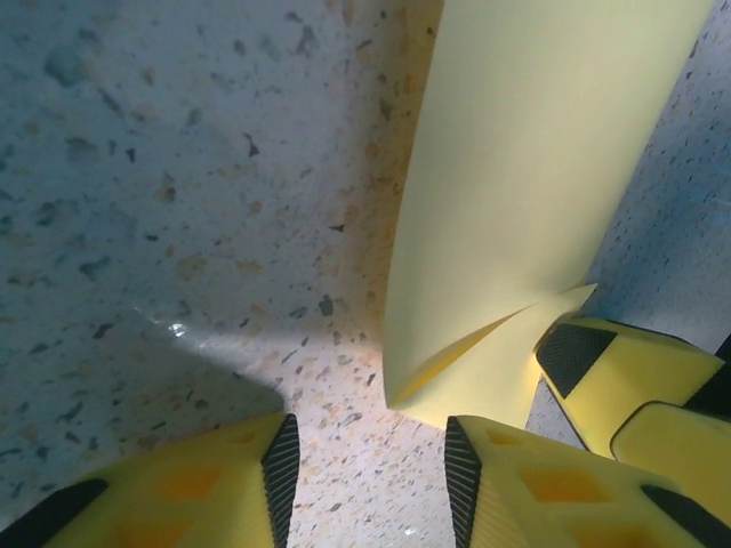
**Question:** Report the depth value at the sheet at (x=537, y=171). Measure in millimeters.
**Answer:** 103 mm

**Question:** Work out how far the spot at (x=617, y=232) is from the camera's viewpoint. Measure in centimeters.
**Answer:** 15.1 cm

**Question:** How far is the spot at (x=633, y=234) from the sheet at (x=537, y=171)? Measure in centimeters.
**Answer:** 8.3 cm

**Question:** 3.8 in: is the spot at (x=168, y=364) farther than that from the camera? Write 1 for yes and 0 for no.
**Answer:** 0

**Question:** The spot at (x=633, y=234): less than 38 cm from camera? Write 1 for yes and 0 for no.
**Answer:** 1

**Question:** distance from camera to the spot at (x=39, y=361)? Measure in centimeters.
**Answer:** 5.7 cm

